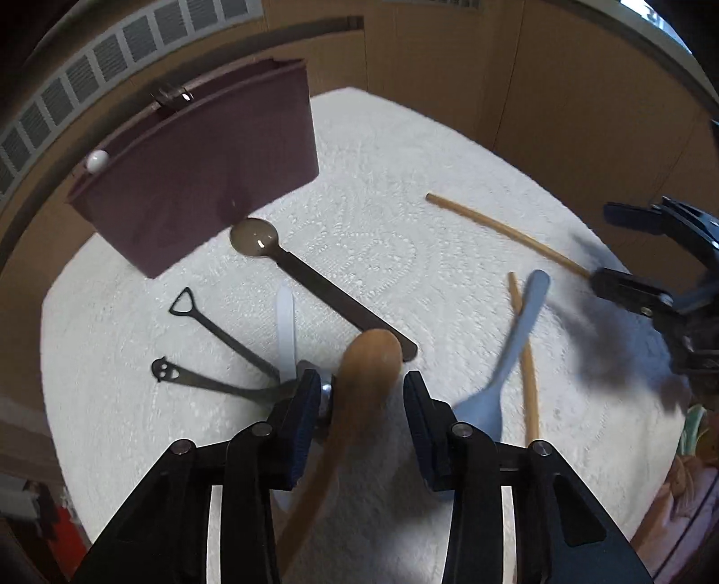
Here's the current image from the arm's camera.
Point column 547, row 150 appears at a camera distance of 50.2 cm.
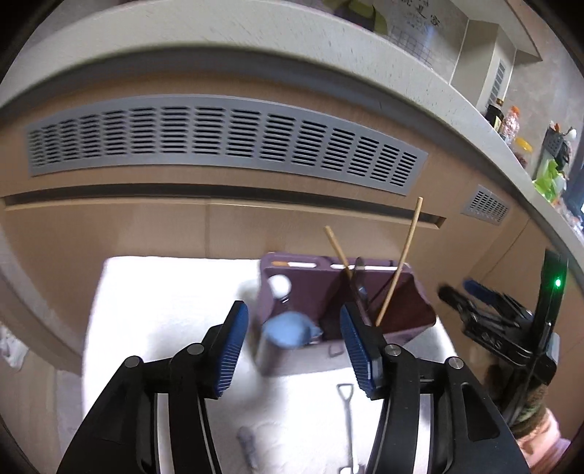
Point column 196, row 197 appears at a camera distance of 26.1 cm.
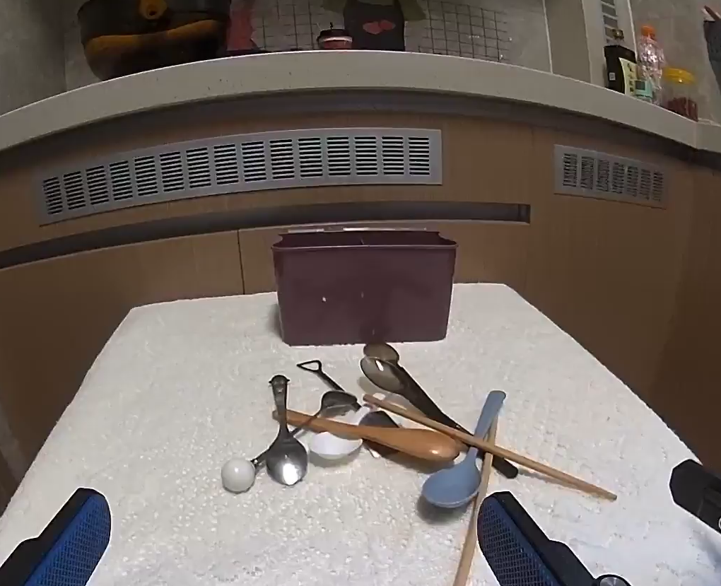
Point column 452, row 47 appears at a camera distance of 105.9 cm.
